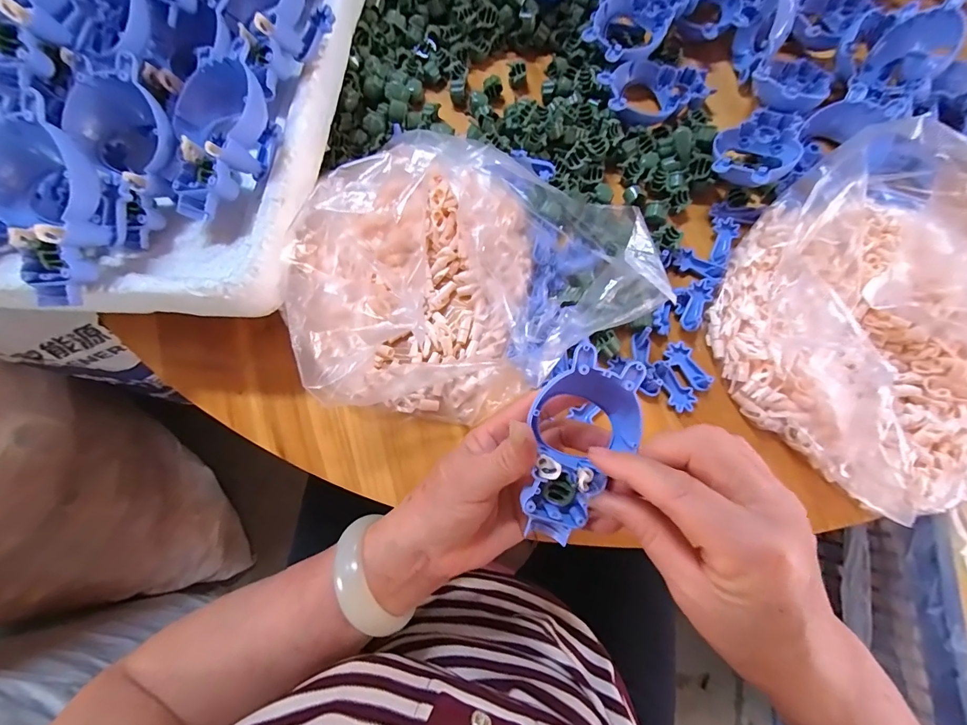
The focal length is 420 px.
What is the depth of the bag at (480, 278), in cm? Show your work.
Edges: (282, 295), (675, 297)
True size ≈ 25.4 cm
Size in pixels = sqrt((675 - 282)^2 + (297 - 295)^2) = 393 px
Distance from the camera = focal length * true size / size in pixels = 420 * 25.4 / 393 = 27.1 cm
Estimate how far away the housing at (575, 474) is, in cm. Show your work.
Edges: (637, 362), (560, 545)
True size ≈ 10.8 cm
Size in pixels = sqrt((637 - 560)^2 + (545 - 362)^2) = 199 px
Distance from the camera = focal length * true size / size in pixels = 420 * 10.8 / 199 = 22.8 cm
